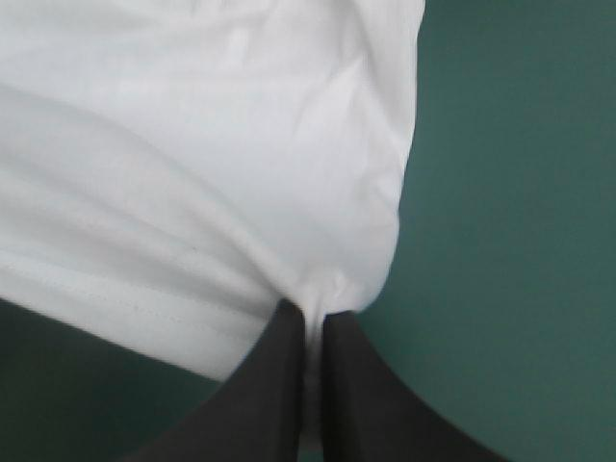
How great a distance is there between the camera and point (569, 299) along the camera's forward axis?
0.280 meters

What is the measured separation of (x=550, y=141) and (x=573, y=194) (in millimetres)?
36

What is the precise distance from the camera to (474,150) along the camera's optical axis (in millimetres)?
304

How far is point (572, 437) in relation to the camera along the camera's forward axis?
0.265 metres

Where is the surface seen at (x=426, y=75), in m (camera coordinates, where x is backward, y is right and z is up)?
(-0.318, 0.080, 0.089)

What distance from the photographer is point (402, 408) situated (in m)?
0.074

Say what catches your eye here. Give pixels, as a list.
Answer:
- T-shirt (193,164)

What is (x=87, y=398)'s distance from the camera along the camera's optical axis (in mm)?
290

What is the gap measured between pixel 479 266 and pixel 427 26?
164 millimetres

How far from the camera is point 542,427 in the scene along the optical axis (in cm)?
26.7

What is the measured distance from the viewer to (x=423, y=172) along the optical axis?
0.995ft

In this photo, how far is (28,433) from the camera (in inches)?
11.34

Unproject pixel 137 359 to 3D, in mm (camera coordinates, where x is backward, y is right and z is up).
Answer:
(-292, -103, -92)

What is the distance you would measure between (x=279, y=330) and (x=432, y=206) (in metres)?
0.217
